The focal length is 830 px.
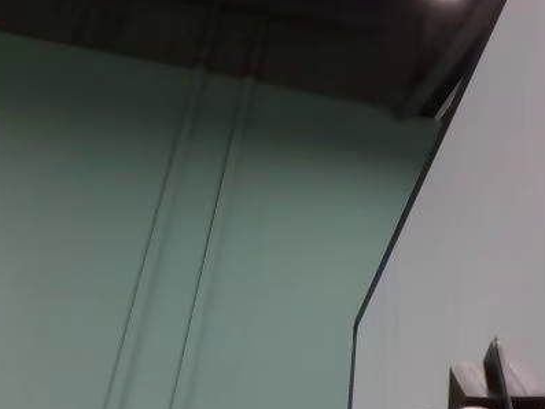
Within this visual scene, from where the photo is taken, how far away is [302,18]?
7.960 ft

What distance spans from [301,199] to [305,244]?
13.6cm

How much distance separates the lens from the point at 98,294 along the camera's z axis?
1.82m

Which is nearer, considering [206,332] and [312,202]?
[206,332]

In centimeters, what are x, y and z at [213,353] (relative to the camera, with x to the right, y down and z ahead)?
(-12.7, 31.9, 176.5)

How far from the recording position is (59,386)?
5.501ft

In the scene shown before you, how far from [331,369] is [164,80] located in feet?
3.07

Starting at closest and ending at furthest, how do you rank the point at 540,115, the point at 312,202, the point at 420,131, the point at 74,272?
the point at 540,115 < the point at 74,272 < the point at 312,202 < the point at 420,131

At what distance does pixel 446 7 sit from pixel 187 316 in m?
1.19

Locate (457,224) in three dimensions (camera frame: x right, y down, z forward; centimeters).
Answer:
(14.6, 1.6, 65.2)

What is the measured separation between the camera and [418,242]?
2.561 feet

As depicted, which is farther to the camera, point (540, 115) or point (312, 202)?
point (312, 202)

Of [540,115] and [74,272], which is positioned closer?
[540,115]

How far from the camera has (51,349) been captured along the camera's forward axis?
5.665 ft

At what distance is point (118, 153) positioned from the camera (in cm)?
207.2

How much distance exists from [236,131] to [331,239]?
0.40 m

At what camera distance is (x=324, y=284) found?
1908mm

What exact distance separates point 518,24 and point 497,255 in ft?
0.58

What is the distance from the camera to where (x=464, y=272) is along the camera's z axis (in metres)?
0.60

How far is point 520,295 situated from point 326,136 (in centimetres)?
173.3

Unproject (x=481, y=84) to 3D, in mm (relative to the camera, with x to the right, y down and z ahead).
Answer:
(168, -96, 675)

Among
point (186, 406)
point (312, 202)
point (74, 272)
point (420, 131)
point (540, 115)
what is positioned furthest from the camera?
point (420, 131)

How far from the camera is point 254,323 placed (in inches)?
71.76
